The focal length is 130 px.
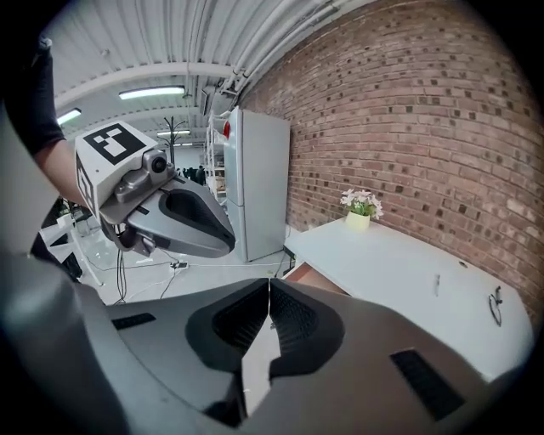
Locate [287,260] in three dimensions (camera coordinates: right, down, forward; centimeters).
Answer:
(20.3, 52.1, 149.6)

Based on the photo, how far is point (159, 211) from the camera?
0.342ft

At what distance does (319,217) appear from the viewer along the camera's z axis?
3.778ft

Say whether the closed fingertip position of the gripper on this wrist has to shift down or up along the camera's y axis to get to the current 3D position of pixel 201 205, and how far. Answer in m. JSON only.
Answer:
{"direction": "up", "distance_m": 0.067}

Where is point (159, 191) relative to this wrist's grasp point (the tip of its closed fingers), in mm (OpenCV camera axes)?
(-118, -82, 10)

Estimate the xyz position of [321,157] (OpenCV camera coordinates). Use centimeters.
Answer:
(43.5, -51.0, 100.2)

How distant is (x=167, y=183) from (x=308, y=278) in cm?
67.0

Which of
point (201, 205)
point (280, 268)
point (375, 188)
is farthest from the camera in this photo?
point (280, 268)

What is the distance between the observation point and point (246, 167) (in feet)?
3.50

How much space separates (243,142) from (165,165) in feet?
3.40

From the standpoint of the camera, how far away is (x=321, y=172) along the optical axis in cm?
103.4

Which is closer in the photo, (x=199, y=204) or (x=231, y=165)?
(x=199, y=204)

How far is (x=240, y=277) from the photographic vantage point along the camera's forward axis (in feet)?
4.00

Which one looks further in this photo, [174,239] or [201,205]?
[201,205]

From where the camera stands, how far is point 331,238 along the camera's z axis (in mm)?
535

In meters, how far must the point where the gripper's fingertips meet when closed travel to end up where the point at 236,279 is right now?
1.27

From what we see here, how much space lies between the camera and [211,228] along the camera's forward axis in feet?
0.42

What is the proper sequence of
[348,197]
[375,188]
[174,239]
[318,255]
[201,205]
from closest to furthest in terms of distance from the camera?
[174,239]
[201,205]
[318,255]
[348,197]
[375,188]

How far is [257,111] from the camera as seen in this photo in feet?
5.72

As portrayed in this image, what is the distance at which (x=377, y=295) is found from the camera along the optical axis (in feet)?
0.82

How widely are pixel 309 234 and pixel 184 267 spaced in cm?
138.0

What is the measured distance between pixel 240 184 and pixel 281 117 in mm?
1008

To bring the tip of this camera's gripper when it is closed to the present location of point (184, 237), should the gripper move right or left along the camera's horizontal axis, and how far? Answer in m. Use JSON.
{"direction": "left", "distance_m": 0.073}

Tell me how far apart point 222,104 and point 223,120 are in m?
1.21

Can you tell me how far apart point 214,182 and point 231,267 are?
5.006 feet

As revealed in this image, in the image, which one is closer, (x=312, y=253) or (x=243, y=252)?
(x=312, y=253)

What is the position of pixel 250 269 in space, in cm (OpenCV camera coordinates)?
(-22.3, 57.2, 133.0)
